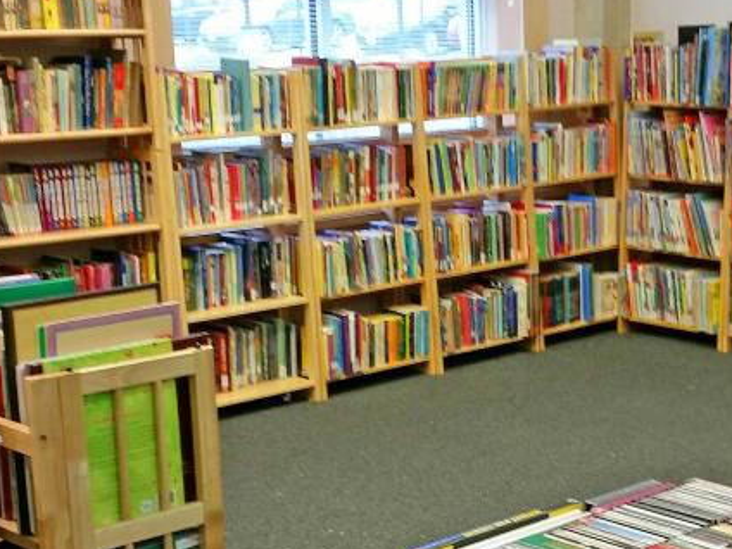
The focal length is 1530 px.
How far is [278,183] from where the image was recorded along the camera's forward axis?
673 cm

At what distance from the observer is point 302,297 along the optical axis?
6.76 meters

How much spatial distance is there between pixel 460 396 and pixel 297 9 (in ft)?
7.46

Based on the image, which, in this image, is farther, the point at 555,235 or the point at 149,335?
the point at 555,235

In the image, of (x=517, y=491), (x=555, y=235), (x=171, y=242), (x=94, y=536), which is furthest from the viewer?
(x=555, y=235)

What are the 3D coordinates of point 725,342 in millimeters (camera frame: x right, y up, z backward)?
(1753, -327, -7344)

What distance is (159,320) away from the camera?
2911 millimetres

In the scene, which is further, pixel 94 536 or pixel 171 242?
pixel 171 242

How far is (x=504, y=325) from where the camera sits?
738 cm

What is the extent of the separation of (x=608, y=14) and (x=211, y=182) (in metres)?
2.79

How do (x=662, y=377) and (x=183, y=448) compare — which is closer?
(x=183, y=448)

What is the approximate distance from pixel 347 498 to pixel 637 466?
3.51ft

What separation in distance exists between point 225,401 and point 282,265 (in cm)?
67

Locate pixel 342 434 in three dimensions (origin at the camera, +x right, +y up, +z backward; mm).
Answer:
(-93, -643, -6185)

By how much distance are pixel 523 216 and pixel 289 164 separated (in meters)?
1.28

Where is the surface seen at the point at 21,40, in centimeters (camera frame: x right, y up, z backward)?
(-131, 89, -618)

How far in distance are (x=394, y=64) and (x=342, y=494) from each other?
2338 millimetres

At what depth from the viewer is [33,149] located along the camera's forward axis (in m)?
6.34

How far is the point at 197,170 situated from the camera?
650 centimetres

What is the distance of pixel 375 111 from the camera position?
22.8ft

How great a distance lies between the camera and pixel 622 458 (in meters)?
5.64

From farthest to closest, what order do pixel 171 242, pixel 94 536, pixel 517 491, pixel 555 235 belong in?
1. pixel 555 235
2. pixel 171 242
3. pixel 517 491
4. pixel 94 536

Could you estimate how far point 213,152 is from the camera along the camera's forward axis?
6.68 meters
